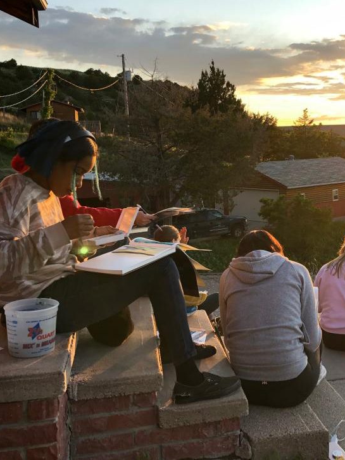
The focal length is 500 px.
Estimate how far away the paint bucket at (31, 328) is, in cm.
244.5
